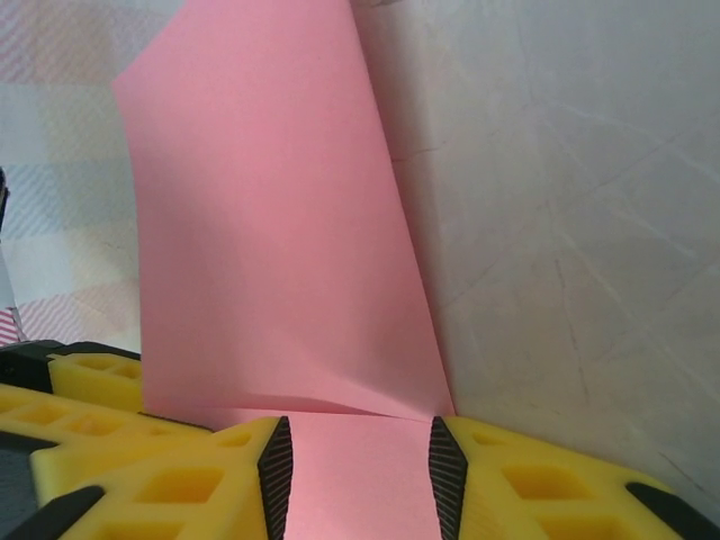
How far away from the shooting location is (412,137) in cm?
8.0

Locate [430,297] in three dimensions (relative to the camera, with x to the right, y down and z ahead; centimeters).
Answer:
(1.5, 0.5, 8.7)

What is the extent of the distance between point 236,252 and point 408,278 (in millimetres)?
55

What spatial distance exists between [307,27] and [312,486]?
0.12 meters

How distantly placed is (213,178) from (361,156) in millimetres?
54

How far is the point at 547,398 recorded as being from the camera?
7.5cm

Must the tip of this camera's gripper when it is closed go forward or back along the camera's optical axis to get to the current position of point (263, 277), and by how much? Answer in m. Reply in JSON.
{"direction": "forward", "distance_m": 0.022}

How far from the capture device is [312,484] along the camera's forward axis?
0.13m

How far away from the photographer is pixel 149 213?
0.16 metres

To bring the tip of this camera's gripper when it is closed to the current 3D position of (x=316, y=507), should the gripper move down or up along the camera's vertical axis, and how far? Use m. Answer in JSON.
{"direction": "down", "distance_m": 0.036}

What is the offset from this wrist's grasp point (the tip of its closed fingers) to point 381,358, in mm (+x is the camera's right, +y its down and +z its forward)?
(4, -16, 3)

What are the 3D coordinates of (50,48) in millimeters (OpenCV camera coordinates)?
(-141, -103, 203)

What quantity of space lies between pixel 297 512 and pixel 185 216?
0.328 ft

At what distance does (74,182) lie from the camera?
0.753ft

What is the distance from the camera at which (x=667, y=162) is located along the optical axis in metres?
0.06

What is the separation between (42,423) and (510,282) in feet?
0.36

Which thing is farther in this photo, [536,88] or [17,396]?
[17,396]

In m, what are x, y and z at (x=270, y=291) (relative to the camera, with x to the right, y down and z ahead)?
(-0.022, 0.005, 0.114)

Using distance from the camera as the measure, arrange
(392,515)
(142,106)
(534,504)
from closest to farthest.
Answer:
(534,504), (392,515), (142,106)

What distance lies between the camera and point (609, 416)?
0.07 metres

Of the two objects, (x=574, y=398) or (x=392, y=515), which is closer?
(x=574, y=398)

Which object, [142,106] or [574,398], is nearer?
[574,398]

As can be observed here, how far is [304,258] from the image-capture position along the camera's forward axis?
0.337 ft

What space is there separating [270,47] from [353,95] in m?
0.03

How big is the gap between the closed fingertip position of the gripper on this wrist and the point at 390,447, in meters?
0.01

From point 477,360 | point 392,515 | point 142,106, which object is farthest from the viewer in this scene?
point 142,106

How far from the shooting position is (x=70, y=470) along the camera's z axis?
9.2 cm
